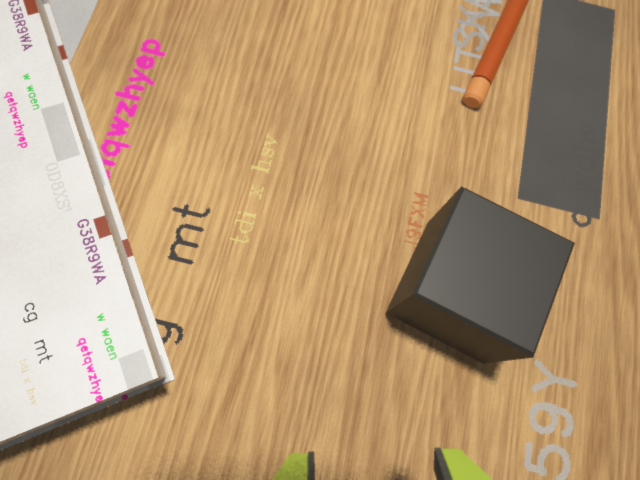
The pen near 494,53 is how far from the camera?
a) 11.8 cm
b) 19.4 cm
b

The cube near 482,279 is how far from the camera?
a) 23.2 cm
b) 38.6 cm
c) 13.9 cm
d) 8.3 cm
c

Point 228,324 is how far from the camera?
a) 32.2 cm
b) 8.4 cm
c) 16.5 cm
c

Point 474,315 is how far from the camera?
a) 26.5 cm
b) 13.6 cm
b

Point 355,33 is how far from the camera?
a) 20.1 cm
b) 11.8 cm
a

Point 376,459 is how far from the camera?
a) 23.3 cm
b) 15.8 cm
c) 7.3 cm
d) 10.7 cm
b

